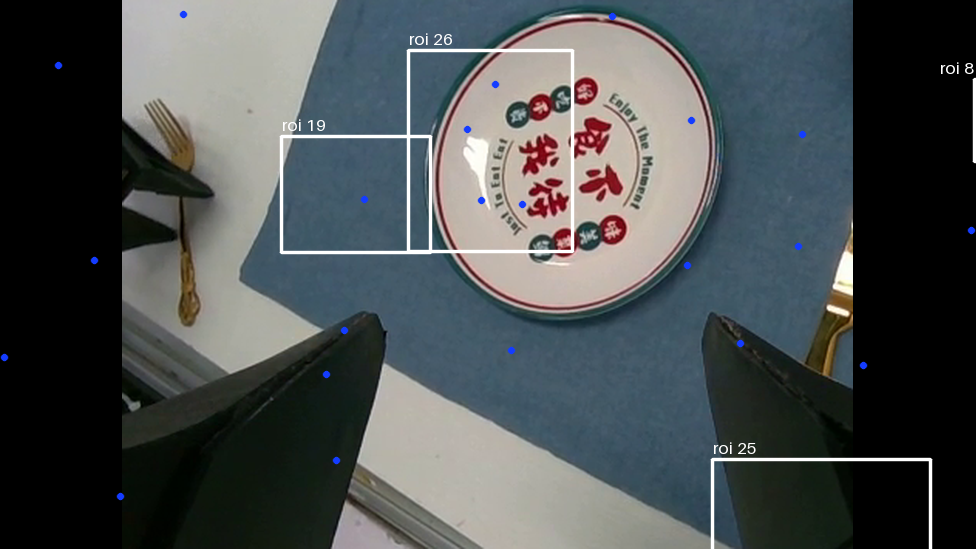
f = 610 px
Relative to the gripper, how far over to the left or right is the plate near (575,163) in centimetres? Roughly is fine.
Right by 1 cm
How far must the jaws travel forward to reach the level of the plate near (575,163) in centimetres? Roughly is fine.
22 cm
